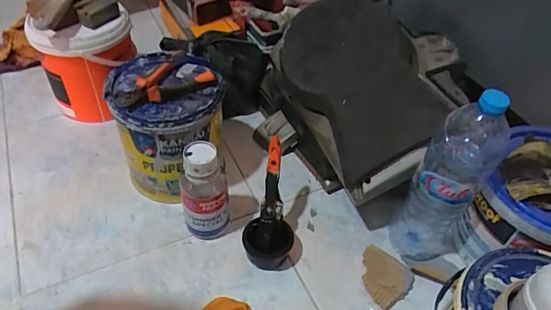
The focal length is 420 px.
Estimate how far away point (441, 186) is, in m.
0.565
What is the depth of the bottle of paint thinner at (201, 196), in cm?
67.5
